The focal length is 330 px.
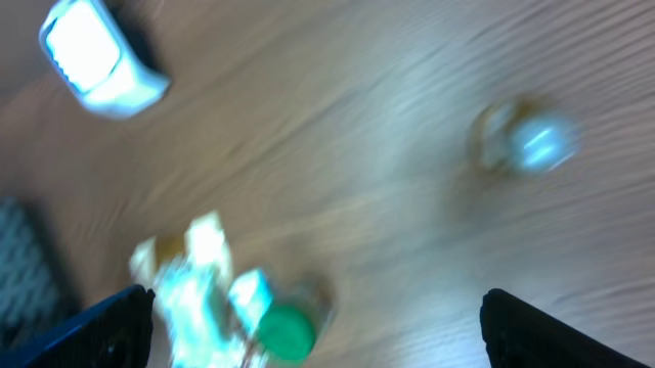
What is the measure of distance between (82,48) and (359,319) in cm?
48.0

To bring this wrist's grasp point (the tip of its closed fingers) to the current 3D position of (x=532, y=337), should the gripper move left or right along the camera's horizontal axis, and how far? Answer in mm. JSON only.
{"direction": "right", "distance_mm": 46}

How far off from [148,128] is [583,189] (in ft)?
1.782

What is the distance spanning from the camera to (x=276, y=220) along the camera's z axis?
1.433 feet

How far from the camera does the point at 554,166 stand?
32.3cm

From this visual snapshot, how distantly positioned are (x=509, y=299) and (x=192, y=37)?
1.557 feet

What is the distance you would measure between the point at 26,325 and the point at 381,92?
63.7 centimetres

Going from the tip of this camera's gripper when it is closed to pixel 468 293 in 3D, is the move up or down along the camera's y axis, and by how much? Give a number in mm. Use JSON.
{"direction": "down", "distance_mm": 90}

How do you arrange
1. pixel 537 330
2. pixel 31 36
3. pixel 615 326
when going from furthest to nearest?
1. pixel 31 36
2. pixel 615 326
3. pixel 537 330

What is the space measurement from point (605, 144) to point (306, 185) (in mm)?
307

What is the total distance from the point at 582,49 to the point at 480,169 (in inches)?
5.46

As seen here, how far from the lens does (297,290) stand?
39.3cm

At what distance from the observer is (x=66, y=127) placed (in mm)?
544

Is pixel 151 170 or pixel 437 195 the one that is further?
pixel 151 170

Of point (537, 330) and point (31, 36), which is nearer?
point (537, 330)

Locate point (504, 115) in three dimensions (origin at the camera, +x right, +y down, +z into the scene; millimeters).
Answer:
(180, -68, 331)

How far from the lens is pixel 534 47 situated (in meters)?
0.314

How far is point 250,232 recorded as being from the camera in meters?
0.453

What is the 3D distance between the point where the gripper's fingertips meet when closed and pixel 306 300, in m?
0.299

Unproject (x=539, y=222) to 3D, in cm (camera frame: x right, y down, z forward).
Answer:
(21.9, 4.1, 33.4)

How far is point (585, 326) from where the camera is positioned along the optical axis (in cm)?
33.4

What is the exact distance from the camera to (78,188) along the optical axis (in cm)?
55.6

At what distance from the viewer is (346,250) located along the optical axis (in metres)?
0.410

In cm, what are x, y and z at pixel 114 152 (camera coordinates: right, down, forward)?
(-33.0, -4.6, 51.6)

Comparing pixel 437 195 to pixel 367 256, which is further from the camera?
pixel 367 256

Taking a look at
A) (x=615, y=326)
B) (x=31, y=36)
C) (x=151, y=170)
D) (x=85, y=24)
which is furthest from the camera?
(x=31, y=36)

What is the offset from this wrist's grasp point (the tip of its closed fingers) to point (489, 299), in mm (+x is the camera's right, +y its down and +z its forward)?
(46, -2, -3)
